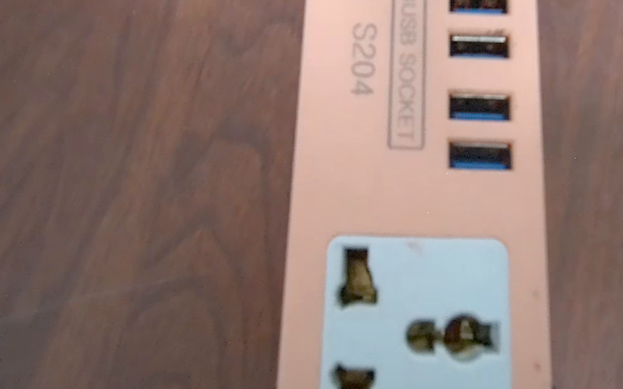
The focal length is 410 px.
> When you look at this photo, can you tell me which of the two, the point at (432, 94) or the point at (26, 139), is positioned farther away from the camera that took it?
The point at (26, 139)
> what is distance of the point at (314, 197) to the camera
3.2 in
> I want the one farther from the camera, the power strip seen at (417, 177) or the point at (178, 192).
The point at (178, 192)
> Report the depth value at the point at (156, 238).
4.6 in
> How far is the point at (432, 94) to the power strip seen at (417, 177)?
0.7 in
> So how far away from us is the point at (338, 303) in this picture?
3.1 in
